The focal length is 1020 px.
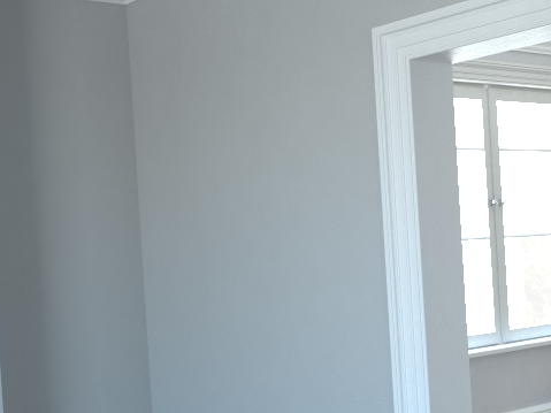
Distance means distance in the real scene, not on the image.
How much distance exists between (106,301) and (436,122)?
5.88 feet

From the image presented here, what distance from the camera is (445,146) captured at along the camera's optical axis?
3659mm

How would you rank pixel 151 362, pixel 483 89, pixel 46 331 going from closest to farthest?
pixel 46 331 → pixel 151 362 → pixel 483 89

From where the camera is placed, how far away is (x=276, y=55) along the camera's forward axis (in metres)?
4.06

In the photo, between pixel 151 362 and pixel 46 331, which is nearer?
pixel 46 331

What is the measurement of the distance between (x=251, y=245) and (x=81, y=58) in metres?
1.22

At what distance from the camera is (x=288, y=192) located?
158 inches

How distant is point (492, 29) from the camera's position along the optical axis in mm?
3311

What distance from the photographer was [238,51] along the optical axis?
13.9 ft

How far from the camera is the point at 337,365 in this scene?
3.84 meters

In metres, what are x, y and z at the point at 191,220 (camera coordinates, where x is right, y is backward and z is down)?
(-0.37, -4.48, 0.06)

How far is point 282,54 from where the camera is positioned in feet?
13.2

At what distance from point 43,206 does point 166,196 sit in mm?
560

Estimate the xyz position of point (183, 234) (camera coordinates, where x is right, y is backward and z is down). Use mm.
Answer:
(-409, -4523, 122)

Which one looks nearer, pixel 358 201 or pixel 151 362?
pixel 358 201

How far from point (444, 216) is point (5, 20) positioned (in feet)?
6.83

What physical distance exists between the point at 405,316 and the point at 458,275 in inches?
9.9

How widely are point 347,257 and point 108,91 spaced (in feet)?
5.11

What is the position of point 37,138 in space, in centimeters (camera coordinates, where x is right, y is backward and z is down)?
(-105, -443, -30)

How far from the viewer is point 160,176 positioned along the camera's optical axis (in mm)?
4644

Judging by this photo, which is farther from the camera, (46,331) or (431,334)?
(46,331)

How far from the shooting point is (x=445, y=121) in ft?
12.0

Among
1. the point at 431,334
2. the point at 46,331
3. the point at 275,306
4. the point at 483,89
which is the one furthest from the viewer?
the point at 483,89
